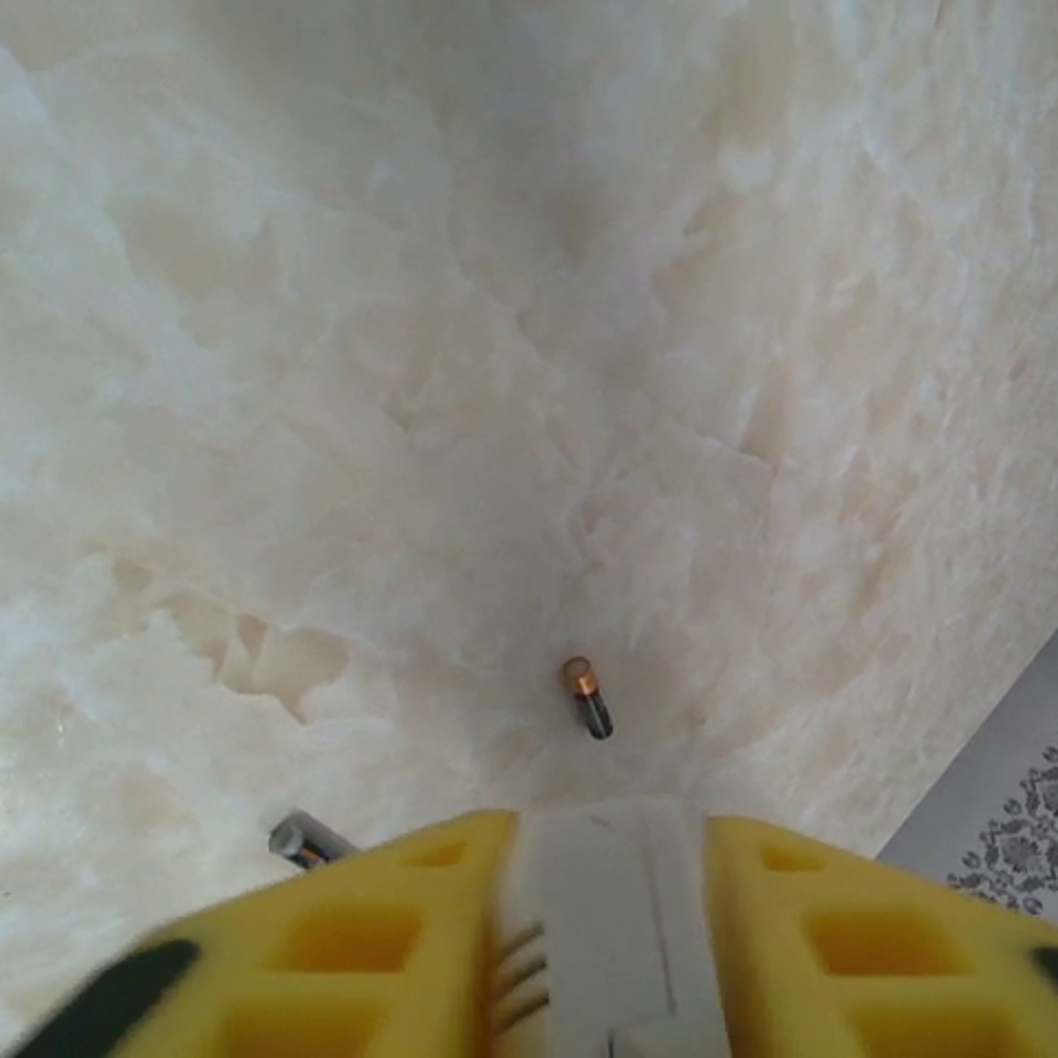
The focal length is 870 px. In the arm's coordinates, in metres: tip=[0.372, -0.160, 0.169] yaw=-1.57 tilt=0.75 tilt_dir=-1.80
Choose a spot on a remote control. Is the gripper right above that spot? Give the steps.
Remote control: at (605, 937)
Going straight down, the gripper lands at: (140, 393)
Error right in the image ≈ -0.014 m (measured in the arm's xy plane; from this camera angle, the point appears right of the landing spot)
Error up in the image ≈ 0.016 m (measured in the arm's xy plane; from this camera angle, the point appears below the landing spot)
Image right, in the arm's axes = (cos(yaw), sin(yaw)) = (cos(-1.57), sin(-1.57)) = (0.001, -1.000)
Image up, in the arm's axes = (-sin(yaw), cos(yaw)) = (1.000, 0.001)
Move = error right × image right + error up × image up = -0.014 × (0.001, -1.000) + 0.016 × (1.000, 0.001) = (0.016, 0.014) m
Target = tip + move = (0.372, -0.160) + (0.016, 0.014) = (0.388, -0.146) m
Length of the move = √(0.016² + 0.014²) = 0.021 m
Lined up (within 0.02 m)? 0.021 ≥ 0.02, so no
